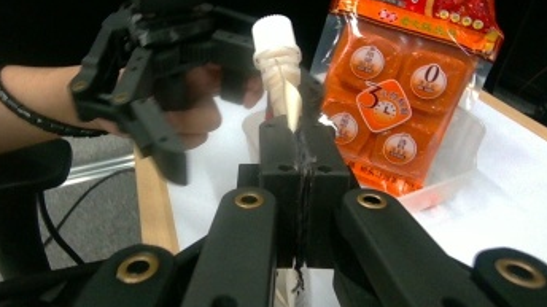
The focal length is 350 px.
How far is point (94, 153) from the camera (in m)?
1.515
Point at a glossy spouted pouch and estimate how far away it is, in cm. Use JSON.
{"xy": [409, 48], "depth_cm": 37.3}
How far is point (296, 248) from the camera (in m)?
0.084
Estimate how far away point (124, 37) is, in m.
0.205
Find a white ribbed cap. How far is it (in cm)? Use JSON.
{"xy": [271, 31], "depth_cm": 13.4}
